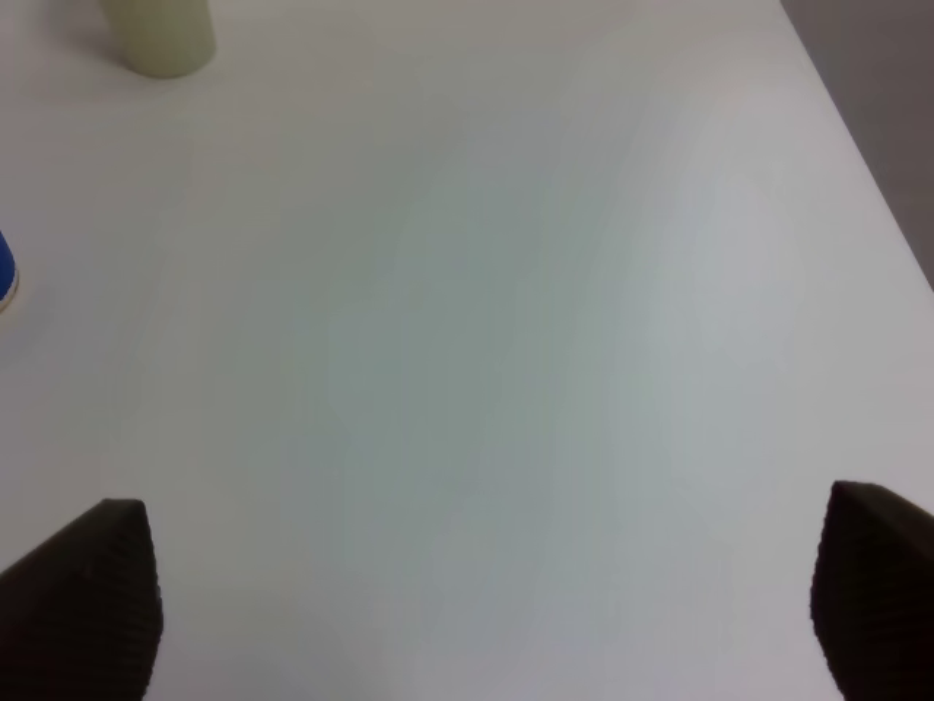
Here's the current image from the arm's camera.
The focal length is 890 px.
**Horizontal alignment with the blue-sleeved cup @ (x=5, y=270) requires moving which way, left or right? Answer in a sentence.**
From the hand's current position, the blue-sleeved cup @ (x=5, y=270) is to the left.

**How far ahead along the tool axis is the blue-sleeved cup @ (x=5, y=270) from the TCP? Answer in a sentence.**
The gripper's remaining advance to be level with the blue-sleeved cup @ (x=5, y=270) is 28.4 cm.

